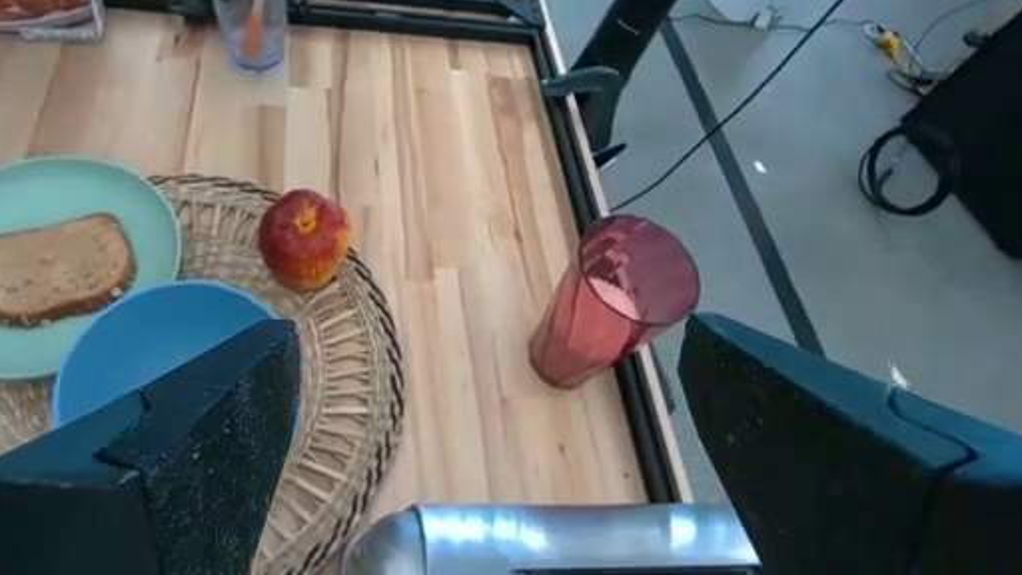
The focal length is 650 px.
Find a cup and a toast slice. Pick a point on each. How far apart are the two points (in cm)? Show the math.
Cup: pixel (627, 292), depth: about 46.5 cm
Toast slice: pixel (58, 268), depth: about 50.3 cm
Gap in the image plane: about 43.1 cm
Depth gap = 50.3 - 46.5 = 3.8 cm
Distance = sqrt(gap in the image plane^2 + depth gap^2) = sqrt(43.1^2 + 3.8^2) = 43.3 cm
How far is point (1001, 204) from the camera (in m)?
1.920
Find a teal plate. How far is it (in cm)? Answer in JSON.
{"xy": [40, 192], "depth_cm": 53.9}
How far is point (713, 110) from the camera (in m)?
2.096
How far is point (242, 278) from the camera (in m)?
0.552
